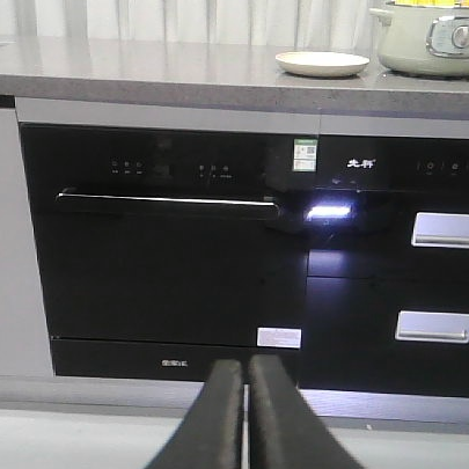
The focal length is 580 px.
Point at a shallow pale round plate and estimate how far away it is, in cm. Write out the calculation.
Position in the image: (309, 67)
Edge pixels: (278, 62), (364, 66)
Size in pixels = √((364 - 278)² + (66 - 62)²) = 86 px
Actual size ≈ 17.1 cm
Depth = focal length · actual size / size in pixels = 580 · 17.1 / 86 = 115.3 cm
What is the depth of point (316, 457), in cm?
8.0
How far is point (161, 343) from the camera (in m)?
1.32
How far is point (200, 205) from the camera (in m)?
1.16
